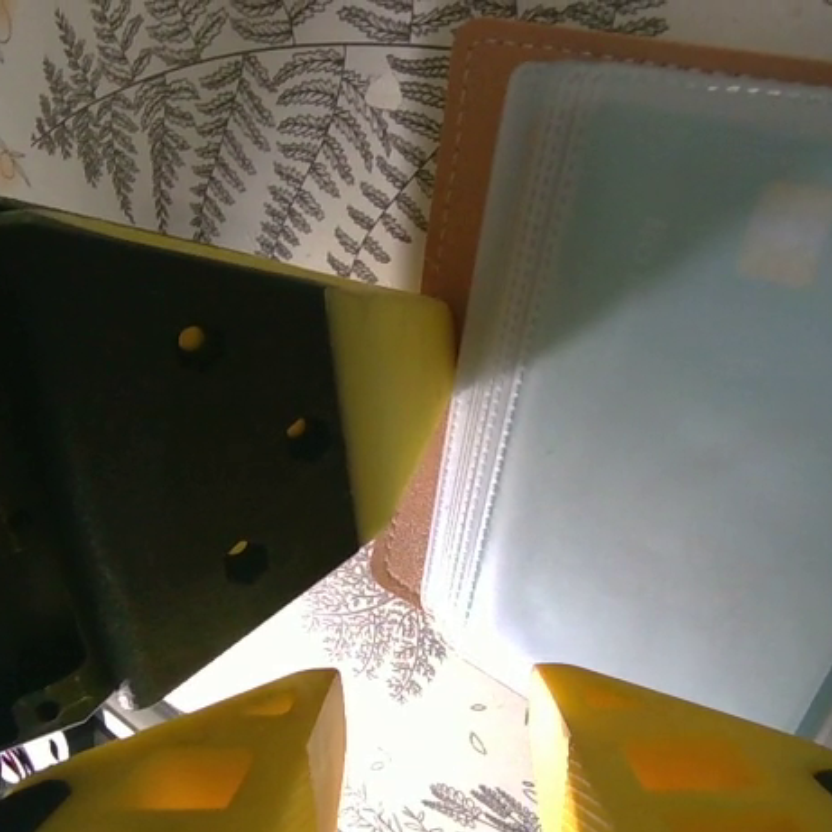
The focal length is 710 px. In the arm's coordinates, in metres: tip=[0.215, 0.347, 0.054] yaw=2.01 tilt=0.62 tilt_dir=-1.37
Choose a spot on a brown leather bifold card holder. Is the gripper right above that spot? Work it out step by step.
Brown leather bifold card holder: pixel (470, 109)
Spot straight below the gripper: (534, 605)
Error right in the image ≈ -0.017 m
Error up in the image ≈ 0.077 m
Image right, in the arm's axes = (cos(yaw), sin(yaw)) = (cos(2.01), sin(2.01)) = (-0.425, 0.905)
Image up, in the arm's axes = (-sin(yaw), cos(yaw)) = (-0.905, -0.425)
Move = error right * image right + error up * image up = -0.017 * (-0.425, 0.905) + 0.077 * (-0.905, -0.425) = (-0.062, -0.048) m
Goal = tip + move = (0.215, 0.347) + (-0.062, -0.048) = (0.153, 0.299) m
Distance to move = sqrt((-0.062)^2 + (-0.048)^2) = 0.078 m
Lined up (within 0.02 m)? 0.078 >= 0.02, so no
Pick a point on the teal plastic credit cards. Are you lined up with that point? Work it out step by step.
Teal plastic credit cards: pixel (749, 361)
Spot straight below the gripper: (534, 605)
Error right in the image ≈ 0.028 m
Error up in the image ≈ 0.044 m
Image right, in the arm's axes = (cos(yaw), sin(yaw)) = (cos(2.01), sin(2.01)) = (-0.425, 0.905)
Image up, in the arm's axes = (-sin(yaw), cos(yaw)) = (-0.905, -0.425)
Move = error right * image right + error up * image up = 0.028 * (-0.425, 0.905) + 0.044 * (-0.905, -0.425) = (-0.052, 0.007) m
Goal = tip + move = (0.215, 0.347) + (-0.052, 0.007) = (0.163, 0.354) m
Distance to move = sqrt((-0.052)^2 + 0.007^2) = 0.052 m
Lined up (within 0.02 m)? 0.052 >= 0.02, so no
